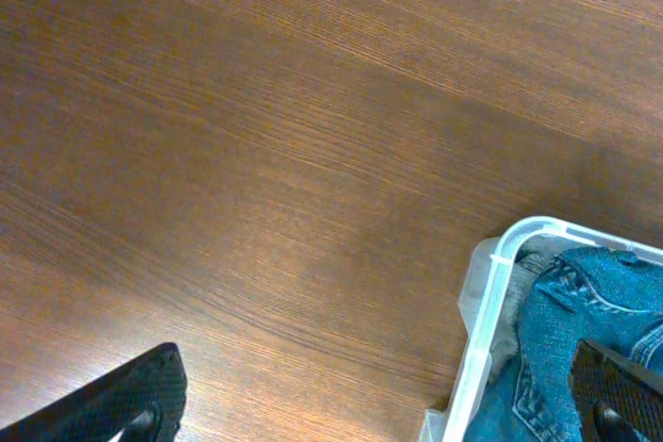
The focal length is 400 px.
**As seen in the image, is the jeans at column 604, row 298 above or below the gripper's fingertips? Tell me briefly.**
In the image, the jeans at column 604, row 298 is above the gripper's fingertips.

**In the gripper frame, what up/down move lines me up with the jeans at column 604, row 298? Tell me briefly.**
The gripper should go 75 mm down.

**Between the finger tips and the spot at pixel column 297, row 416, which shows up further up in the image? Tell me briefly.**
In the image, the finger tips appear further up.

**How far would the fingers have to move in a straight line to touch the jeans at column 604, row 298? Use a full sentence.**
Right now, the jeans at column 604, row 298 is 198 mm from the gripper tips.

